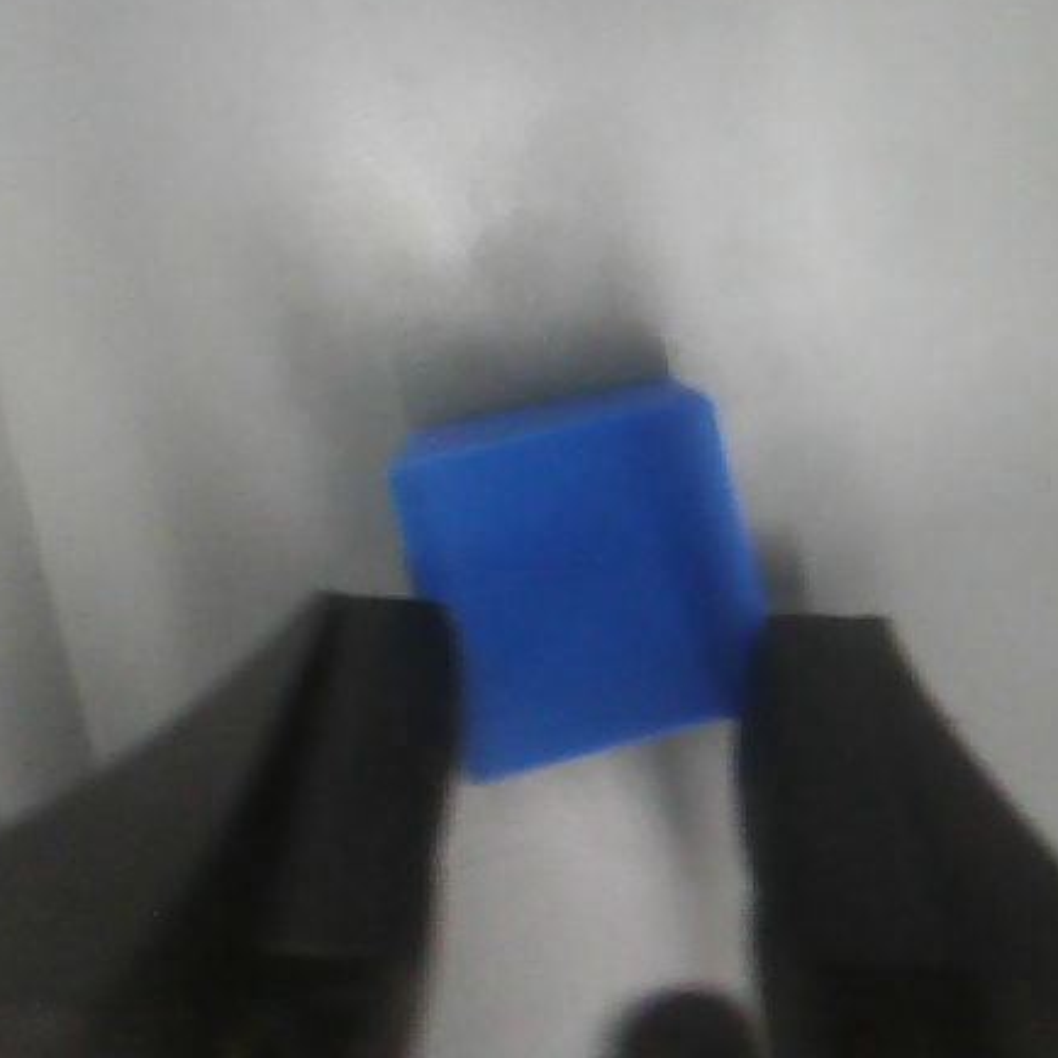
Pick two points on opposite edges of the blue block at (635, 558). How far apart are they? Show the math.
Real size ≈ 3.1 cm
Opposite edges: (447, 608), (742, 530)
Size in pixels = √((742 - 447)² + (608 - 530)²) = 305 px
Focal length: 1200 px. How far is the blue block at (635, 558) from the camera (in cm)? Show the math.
Depth = focal length × real size / size in pixels = 1200 × 3.1 / 305 = 12.2 cm
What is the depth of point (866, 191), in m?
0.16
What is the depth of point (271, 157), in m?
0.16
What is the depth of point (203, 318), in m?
0.16
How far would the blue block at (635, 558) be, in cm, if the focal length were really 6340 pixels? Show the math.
Depth = focal length × real size / size in pixels = 6340 × 3.1 / 305 = 64.4 cm
